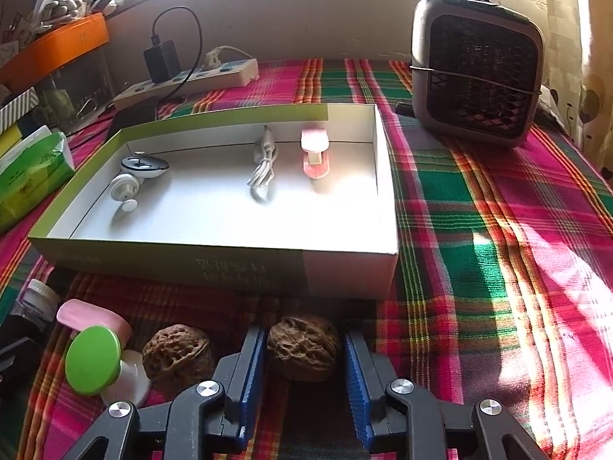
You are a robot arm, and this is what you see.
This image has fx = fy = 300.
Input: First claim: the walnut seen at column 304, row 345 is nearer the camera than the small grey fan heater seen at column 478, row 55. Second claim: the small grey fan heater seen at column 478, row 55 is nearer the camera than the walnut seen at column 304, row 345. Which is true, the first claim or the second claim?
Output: the first claim
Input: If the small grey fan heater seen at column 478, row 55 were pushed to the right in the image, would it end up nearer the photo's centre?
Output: no
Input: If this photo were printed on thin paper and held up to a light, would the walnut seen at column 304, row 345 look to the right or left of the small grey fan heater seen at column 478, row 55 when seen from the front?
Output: left
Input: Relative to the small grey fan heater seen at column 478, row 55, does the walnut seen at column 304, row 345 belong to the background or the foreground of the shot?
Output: the foreground
